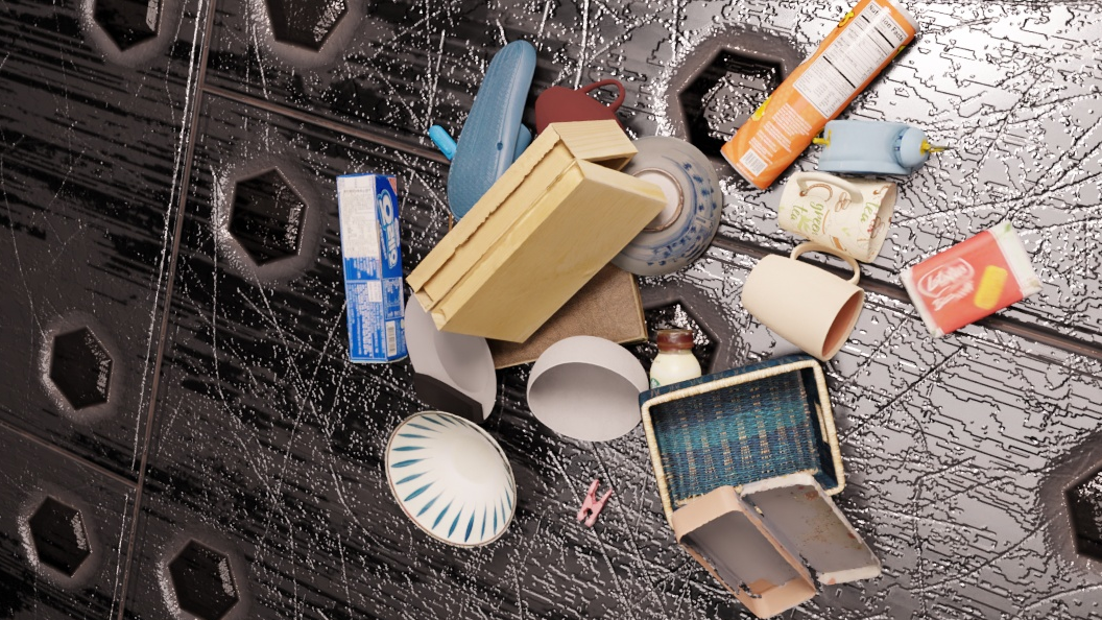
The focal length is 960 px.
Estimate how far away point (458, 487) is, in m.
1.113
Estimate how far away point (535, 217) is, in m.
0.917
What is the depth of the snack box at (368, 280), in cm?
116.6
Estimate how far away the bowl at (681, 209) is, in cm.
101.2
